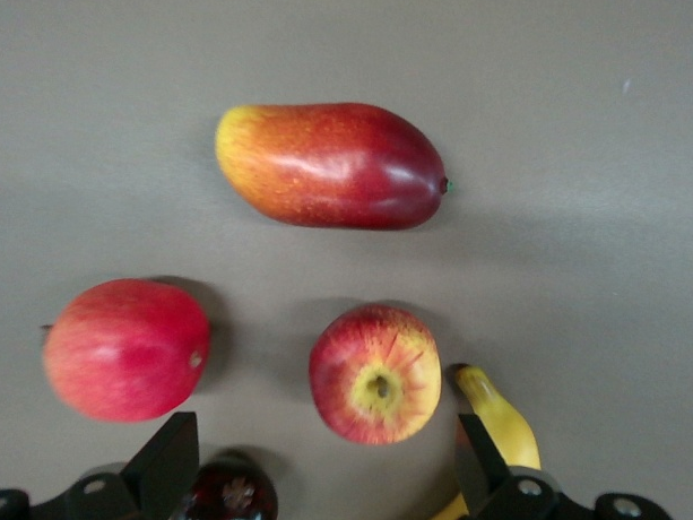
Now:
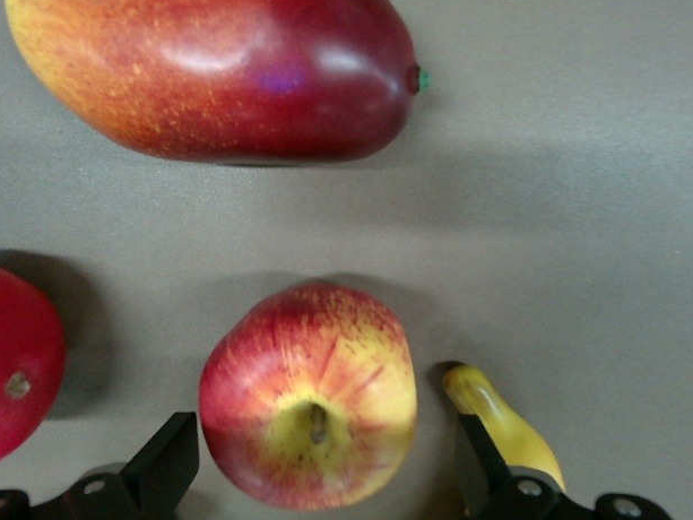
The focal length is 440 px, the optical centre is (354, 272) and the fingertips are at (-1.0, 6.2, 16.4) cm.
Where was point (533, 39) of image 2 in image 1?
[516, 155]
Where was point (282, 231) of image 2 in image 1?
[352, 270]
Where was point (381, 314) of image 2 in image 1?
[419, 324]
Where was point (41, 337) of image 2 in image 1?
[203, 331]
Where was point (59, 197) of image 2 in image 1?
[207, 243]
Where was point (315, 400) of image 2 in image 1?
[381, 371]
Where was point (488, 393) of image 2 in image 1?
[486, 385]
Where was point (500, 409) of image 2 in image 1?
[494, 396]
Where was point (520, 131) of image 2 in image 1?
[509, 212]
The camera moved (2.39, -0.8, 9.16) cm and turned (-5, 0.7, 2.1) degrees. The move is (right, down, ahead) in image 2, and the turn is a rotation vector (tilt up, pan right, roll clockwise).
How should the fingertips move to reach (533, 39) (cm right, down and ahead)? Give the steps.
In image 1: (516, 155)
Lens distortion: small
Corrected for the turn = (516, 155) rotated by (5, -0.7, -2.1) degrees = (509, 107)
Disparity in y = 107 - 39 = 68 px
Pixels from centre = 107 - 272 = -165 px
Depth = (focal length × move down - pixels from centre × move ahead) / disparity = (440 × (-0.8) - (-165) × 9.16) / 68 = (-352 - (-1511.4)) / 68 = 1159.4 / 68 = 17.1 cm
Right of the camera ≈ 7.0 cm
Down from the camera ≈ -9.2 cm
Offset = (right, down, depth) - fingertips = (7.0, -9.2, 17.1) - (-1.0, 6.2, 16.4) = (8.0, -15.4, 0.7) cm
Would the fingertips close on that exact spot? no
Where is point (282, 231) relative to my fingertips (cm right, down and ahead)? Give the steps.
In image 1: (352, 270)
Lens distortion: small
Corrected for the turn = (352, 270) rotated by (5, -0.7, -2.1) degrees = (346, 232)
Disparity in x = 346 - 282 = 64 px
Pixels from centre = 346 - 354 = -8 px
Depth = (focal length × move right - pixels from centre × move ahead) / disparity = (440 × 2.39 - (-8) × 9.16) / 64 = (1051.6 - (-73.28)) / 64 = 1124.88 / 64 = 17.6 cm
Right of the camera = (x - centre x) × depth / focal length = (282 - 354) × 17.6 / 440 = -2.9 cm
Down from the camera = (y - centre y) × depth / focal length = (231 - 272) × 17.6 / 440 = -1.6 cm
Offset = (right, down, depth) - fingertips = (-2.9, -1.6, 17.6) - (-1.0, 6.2, 16.4) = (-1.9, -7.8, 1.2) cm
Would the fingertips close on that exact spot? no
